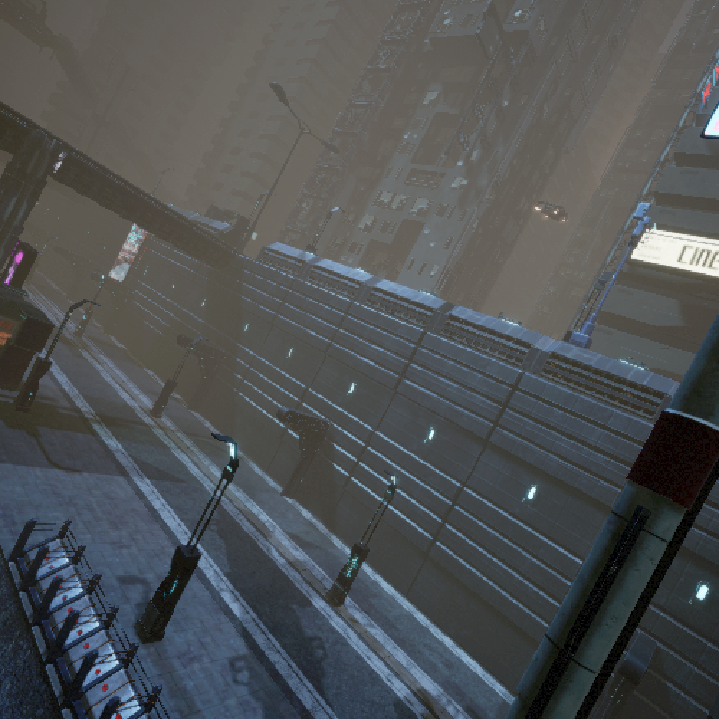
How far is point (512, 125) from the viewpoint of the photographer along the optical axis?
43.8 meters

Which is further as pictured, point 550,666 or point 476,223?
point 476,223

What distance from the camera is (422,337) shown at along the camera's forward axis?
24.8 metres

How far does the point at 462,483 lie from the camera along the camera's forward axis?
2111cm

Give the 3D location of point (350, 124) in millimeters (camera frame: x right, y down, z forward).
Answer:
(-765, -27250, 56293)

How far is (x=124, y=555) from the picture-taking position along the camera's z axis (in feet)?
48.3

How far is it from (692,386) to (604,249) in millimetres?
65957

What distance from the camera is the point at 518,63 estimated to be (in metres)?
43.0

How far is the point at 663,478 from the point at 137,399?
31208 millimetres

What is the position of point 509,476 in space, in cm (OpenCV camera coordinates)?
(675, 525, 1967)

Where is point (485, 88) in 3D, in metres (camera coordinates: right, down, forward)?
(12.92, -27.11, 47.60)

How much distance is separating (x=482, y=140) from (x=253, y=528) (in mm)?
39439

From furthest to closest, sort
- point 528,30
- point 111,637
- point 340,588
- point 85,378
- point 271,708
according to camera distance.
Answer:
point 528,30
point 85,378
point 340,588
point 271,708
point 111,637

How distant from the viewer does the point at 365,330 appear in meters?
27.3

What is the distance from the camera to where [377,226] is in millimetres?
50401

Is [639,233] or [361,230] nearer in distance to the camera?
[639,233]

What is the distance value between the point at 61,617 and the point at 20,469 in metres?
8.08

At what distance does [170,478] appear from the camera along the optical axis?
2176cm

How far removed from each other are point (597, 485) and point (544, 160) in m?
41.2

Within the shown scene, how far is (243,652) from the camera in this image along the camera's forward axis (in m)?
12.8

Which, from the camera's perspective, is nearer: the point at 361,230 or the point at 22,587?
the point at 22,587

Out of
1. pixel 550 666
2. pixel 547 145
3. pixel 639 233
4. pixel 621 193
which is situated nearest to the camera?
pixel 550 666

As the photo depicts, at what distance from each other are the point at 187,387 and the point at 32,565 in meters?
25.9
